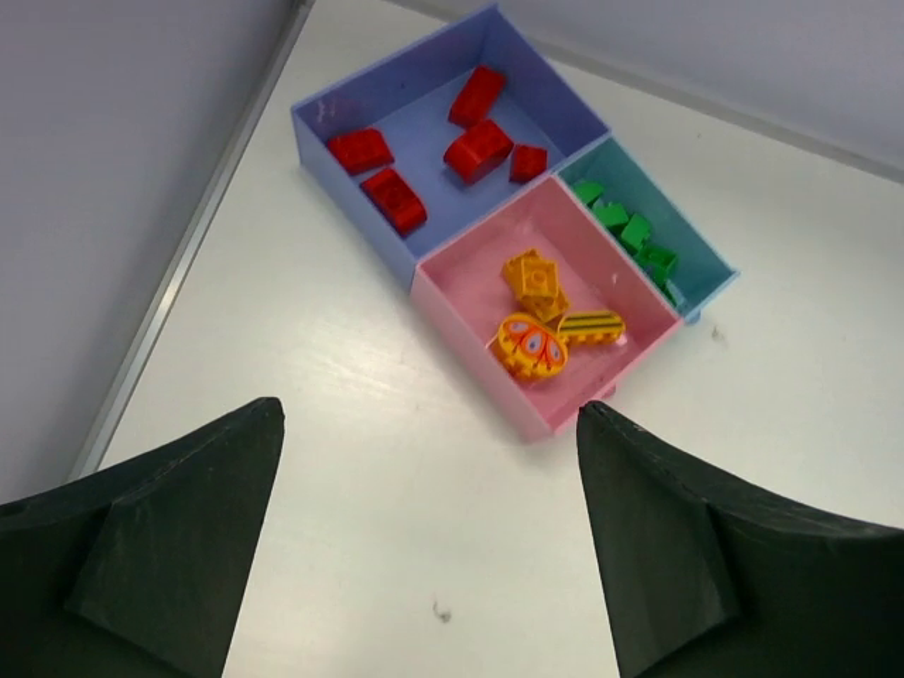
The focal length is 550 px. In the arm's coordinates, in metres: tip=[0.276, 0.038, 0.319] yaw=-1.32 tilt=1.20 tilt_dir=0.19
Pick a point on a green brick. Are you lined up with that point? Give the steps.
Green brick: pixel (588, 191)
Going straight down, the gripper lands at: (375, 487)
Gap right in the picture ≈ 0.178 m
Gap up in the picture ≈ 0.264 m
Picture right, in the arm's axes = (cos(yaw), sin(yaw)) = (cos(-1.32), sin(-1.32)) = (0.248, -0.969)
Picture up, in the arm's axes = (-sin(yaw), cos(yaw)) = (0.969, 0.248)
Move = gap right × picture right + gap up × picture up = 0.178 × (0.248, -0.969) + 0.264 × (0.969, 0.248) = (0.300, -0.107) m
Target = tip + move = (0.276, 0.038) + (0.300, -0.107) = (0.576, -0.069) m
Distance to move = √(0.300² + (-0.107)²) = 0.319 m
Lined up (within 0.02 m)? 0.319 ≥ 0.02, so no
